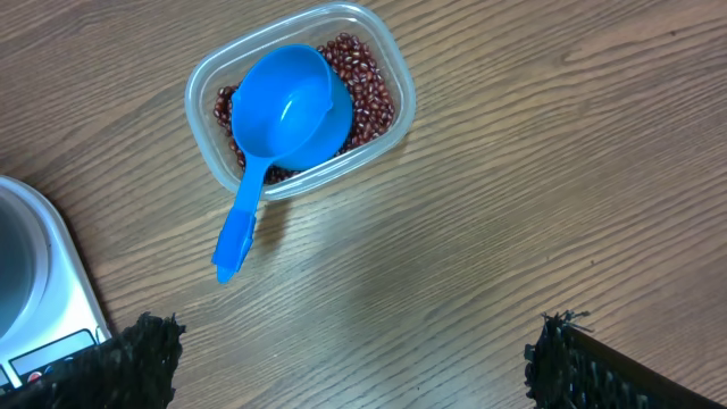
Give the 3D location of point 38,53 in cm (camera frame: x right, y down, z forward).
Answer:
(-29.0, -13.4, 32.8)

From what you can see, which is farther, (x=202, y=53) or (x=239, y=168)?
(x=202, y=53)

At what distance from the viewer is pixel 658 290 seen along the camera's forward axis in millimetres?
349

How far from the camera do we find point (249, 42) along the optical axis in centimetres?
26.5

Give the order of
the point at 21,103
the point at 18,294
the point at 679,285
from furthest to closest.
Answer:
the point at 679,285 > the point at 21,103 > the point at 18,294

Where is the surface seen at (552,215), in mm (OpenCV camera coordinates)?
(181, 12, 346)

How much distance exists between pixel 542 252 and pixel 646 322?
0.122 meters

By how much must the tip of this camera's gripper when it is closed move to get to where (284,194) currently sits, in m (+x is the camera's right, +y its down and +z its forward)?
(-0.055, -0.041, 0.174)

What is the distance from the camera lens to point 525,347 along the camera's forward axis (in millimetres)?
341

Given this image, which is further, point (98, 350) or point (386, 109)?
point (386, 109)

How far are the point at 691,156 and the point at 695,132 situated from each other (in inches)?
0.94

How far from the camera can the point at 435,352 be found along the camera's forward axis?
33.8 cm

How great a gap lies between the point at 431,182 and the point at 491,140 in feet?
0.230

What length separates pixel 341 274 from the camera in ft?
1.100

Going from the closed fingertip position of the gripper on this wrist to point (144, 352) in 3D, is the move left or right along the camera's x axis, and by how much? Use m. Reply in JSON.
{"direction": "left", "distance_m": 0.047}

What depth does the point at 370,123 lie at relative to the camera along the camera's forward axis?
299mm

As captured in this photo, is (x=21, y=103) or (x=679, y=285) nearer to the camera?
(x=21, y=103)

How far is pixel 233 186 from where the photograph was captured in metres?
0.265

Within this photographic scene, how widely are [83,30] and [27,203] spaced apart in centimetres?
16.2

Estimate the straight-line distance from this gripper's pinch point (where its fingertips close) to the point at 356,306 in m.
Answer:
0.248

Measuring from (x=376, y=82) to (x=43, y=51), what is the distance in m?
0.302

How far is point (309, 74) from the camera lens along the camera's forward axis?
0.903 ft

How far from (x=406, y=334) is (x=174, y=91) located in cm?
30.6

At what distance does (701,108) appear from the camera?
1.166 ft

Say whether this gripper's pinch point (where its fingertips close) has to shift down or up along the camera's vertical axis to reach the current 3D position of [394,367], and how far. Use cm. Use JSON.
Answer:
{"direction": "down", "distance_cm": 11.6}

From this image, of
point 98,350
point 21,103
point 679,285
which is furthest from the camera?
point 679,285

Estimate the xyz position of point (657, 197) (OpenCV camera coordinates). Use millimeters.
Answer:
(286, -5, 351)
